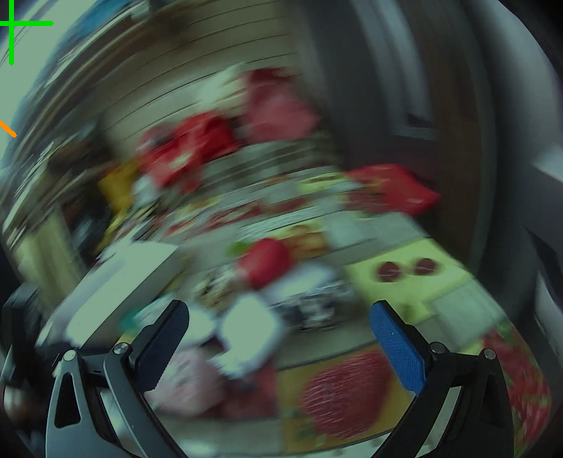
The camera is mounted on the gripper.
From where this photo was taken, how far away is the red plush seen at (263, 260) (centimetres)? 23.8cm
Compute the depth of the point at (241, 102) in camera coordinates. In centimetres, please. 76.1cm
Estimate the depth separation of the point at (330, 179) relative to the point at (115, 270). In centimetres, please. 13.7cm
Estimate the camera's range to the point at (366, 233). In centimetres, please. 31.4cm
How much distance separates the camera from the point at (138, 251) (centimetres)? 44.3cm
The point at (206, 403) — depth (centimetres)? 13.9cm
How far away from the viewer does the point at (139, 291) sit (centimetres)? 27.3cm
